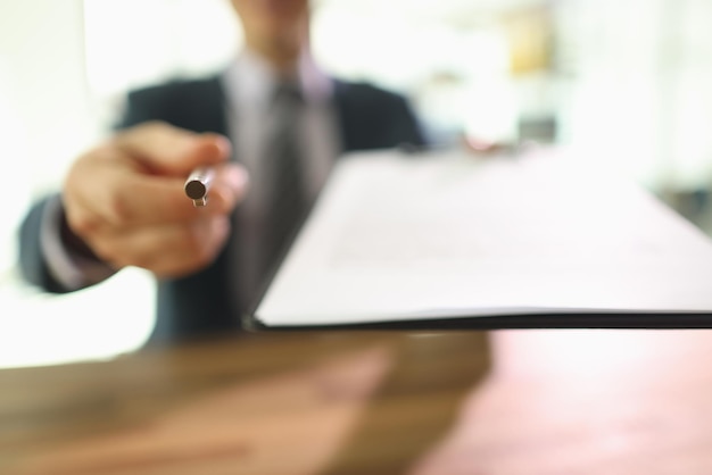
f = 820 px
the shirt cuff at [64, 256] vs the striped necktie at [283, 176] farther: the striped necktie
